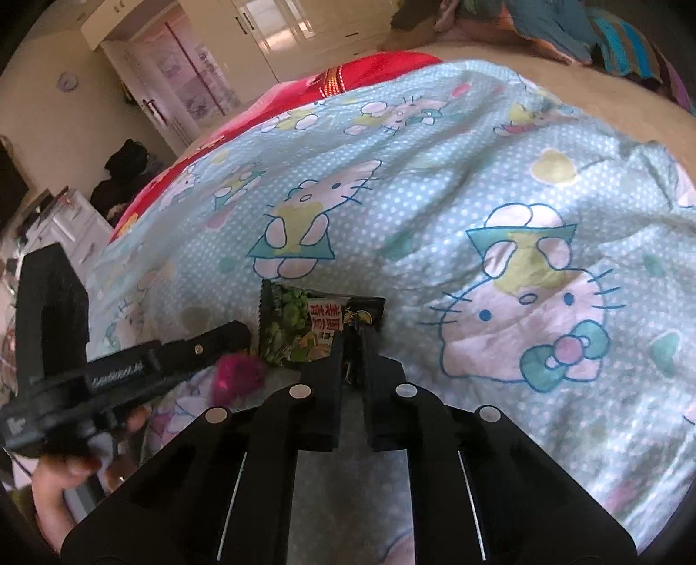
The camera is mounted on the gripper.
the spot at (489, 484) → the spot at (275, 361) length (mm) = 119
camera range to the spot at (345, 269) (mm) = 172
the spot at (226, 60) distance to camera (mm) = 1616
